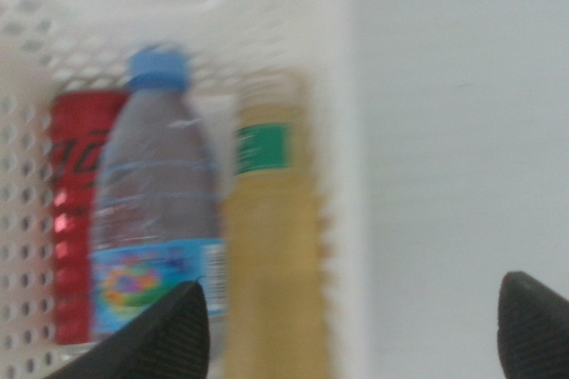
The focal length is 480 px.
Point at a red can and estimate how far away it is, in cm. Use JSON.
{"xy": [74, 212], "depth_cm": 28.6}
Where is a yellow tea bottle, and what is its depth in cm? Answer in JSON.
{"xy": [275, 242], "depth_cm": 26.0}
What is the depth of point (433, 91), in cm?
35.6
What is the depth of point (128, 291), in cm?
23.7
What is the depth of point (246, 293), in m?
0.257
